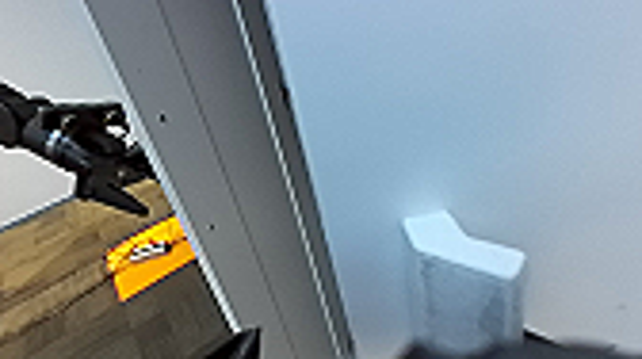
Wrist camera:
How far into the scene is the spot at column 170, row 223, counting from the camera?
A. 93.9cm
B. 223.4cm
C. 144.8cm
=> B. 223.4cm
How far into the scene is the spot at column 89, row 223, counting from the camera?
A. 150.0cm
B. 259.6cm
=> B. 259.6cm
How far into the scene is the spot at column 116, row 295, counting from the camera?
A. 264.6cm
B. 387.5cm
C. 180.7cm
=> C. 180.7cm
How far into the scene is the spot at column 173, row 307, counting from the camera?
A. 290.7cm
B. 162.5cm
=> B. 162.5cm
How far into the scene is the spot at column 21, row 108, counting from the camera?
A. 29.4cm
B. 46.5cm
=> B. 46.5cm
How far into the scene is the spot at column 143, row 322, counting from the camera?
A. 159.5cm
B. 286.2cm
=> A. 159.5cm
